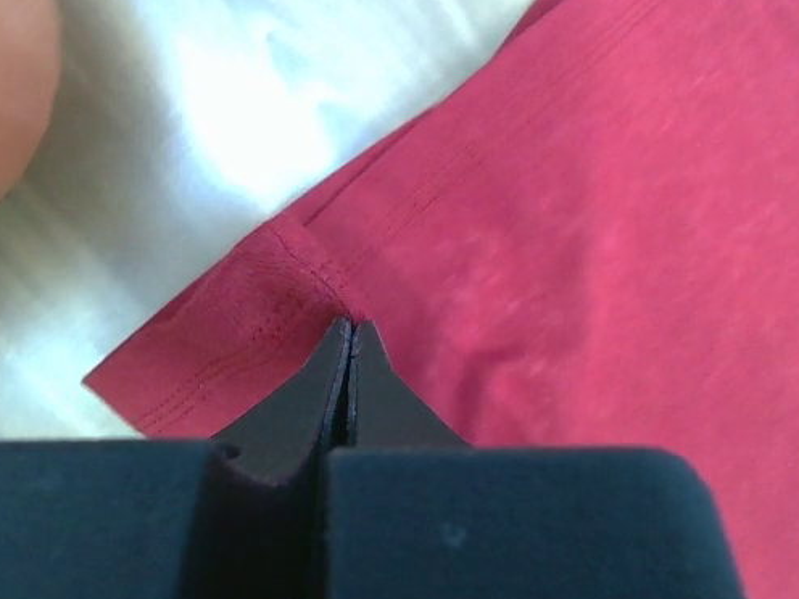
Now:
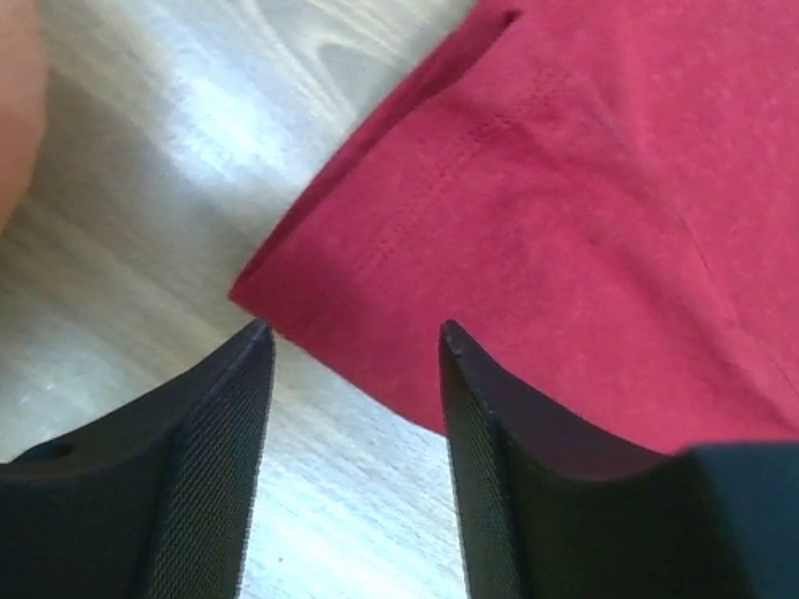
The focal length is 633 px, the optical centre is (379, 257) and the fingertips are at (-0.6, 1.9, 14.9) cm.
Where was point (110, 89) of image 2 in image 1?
[119, 103]
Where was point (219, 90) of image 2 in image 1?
[219, 125]
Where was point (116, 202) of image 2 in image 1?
[105, 202]
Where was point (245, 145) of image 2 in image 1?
[230, 176]
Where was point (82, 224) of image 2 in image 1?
[70, 217]
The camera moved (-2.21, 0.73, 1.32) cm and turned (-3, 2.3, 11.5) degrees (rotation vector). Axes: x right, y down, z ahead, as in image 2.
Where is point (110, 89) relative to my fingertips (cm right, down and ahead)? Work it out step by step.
Match in image 1: (119, 103)
Lens distortion: small
With the camera's turn undone = (119, 103) rotated by (3, -2.3, -11.5) degrees = (56, 124)
Disparity in x = 56 - 110 = -54 px
Pixels from centre = 56 - 379 = -323 px
Depth = (focal length * move right - pixels from centre * move ahead) / disparity = (633 * (-2.21) - (-323) * 1.32) / (-54) = (-1398.93 - (-426.36)) / (-54) = -972.57 / (-54) = 18.0 cm
Right of the camera = (x - centre x) * depth / focal length = (110 - 379) * 18.0 / 633 = -7.6 cm
Down from the camera = (y - centre y) * depth / focal length = (89 - 257) * 18.0 / 633 = -4.8 cm
Offset = (right, down, depth) - fingertips = (-7.6, -4.8, 18.0) - (-0.6, 1.9, 14.9) = (-7.0, -6.7, 3.1) cm
Between the fingers? no
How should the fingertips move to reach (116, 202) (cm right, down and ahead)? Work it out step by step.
Match in image 1: (105, 202)
Lens distortion: small
With the camera's turn undone = (105, 202) rotated by (3, -2.3, -11.5) degrees = (64, 227)
Disparity in x = 64 - 116 = -52 px
Pixels from centre = 64 - 379 = -315 px
Depth = (focal length * move right - pixels from centre * move ahead) / disparity = (633 * (-2.21) - (-315) * 1.32) / (-52) = (-1398.93 - (-415.8)) / (-52) = -983.13 / (-52) = 18.9 cm
Right of the camera = (x - centre x) * depth / focal length = (116 - 379) * 18.9 / 633 = -7.9 cm
Down from the camera = (y - centre y) * depth / focal length = (202 - 257) * 18.9 / 633 = -1.6 cm
Offset = (right, down, depth) - fingertips = (-7.9, -1.6, 18.9) - (-0.6, 1.9, 14.9) = (-7.3, -3.5, 4.0) cm
Between the fingers? no
